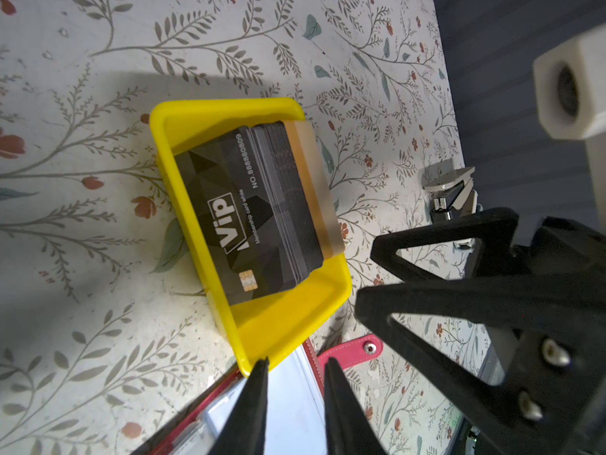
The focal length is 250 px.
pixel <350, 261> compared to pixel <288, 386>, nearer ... Pixel <288, 386>.
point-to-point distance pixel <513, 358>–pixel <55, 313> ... 18 centimeters.
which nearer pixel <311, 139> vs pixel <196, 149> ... Pixel <196, 149>.
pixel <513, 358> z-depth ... 8 centimeters.
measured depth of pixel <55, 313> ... 11 centimeters.
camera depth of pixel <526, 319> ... 7 centimeters.
